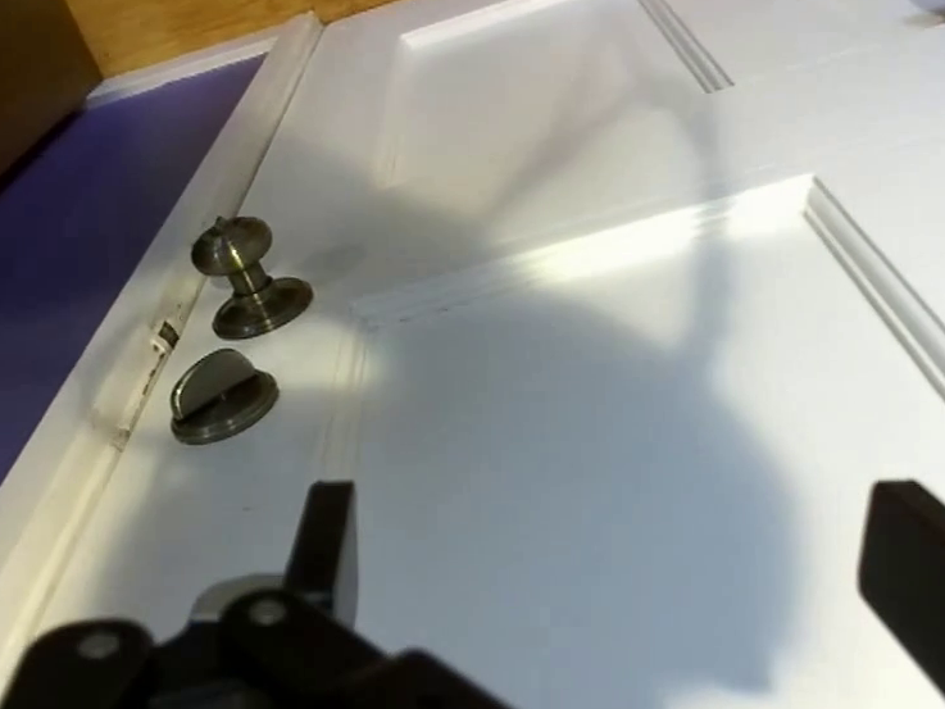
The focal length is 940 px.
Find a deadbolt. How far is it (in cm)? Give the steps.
Position in the image: (225, 394)
Edge pixels: (171, 428), (258, 371)
Span in the image = √((258 - 171)² + (428 - 371)²) = 104 px
Physical span ≈ 5.7 cm
Distance from the camera = focal length × physical span / span in the image = 940 × 5.7 / 104 = 51.5 cm
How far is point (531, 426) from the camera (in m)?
0.455
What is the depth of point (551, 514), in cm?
40.0
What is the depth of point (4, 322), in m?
0.756
